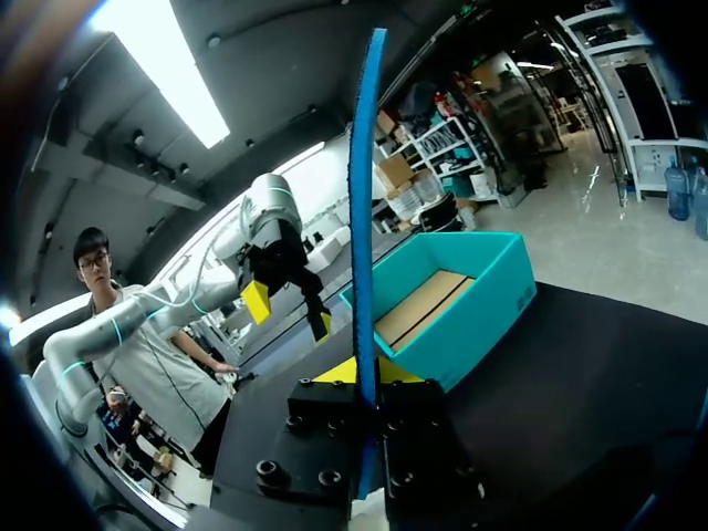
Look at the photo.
> From this vantage point, how far off is point (x=305, y=227), in cm?
386 centimeters
> Estimate the distance from the camera to point (x=423, y=91). In cm, please.
228 centimeters
> Estimate how far from the lens point (x=503, y=110) is. In cm, please.
336 centimeters
